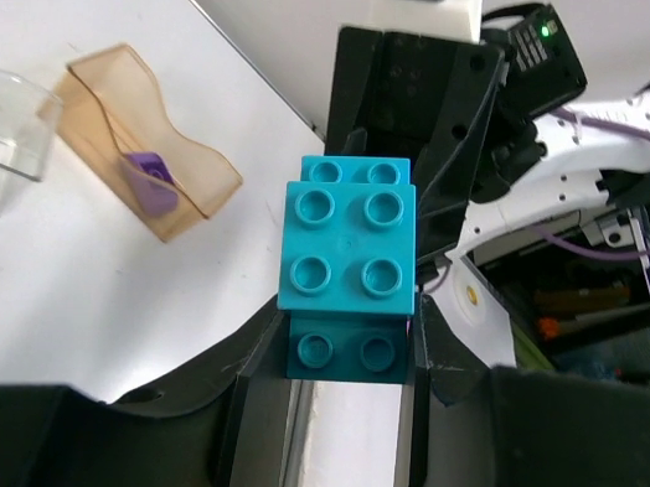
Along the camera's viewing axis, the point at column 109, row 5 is 0.55m out.
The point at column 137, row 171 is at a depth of 0.43m.
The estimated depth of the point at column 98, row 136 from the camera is 0.43m.
